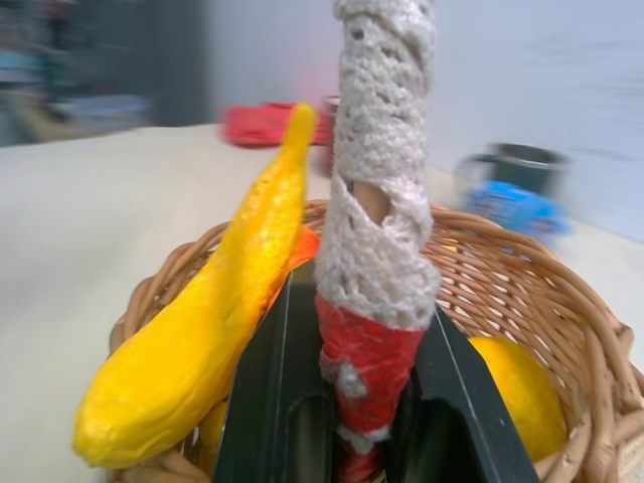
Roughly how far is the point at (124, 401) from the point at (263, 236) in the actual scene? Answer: about 0.057 meters
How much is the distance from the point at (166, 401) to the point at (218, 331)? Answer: about 0.022 meters
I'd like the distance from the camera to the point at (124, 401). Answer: about 0.097 meters
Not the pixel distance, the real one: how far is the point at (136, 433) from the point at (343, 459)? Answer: about 0.059 meters
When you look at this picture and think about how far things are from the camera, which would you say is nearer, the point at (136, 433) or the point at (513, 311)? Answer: the point at (136, 433)
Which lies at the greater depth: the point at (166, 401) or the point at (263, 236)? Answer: the point at (263, 236)
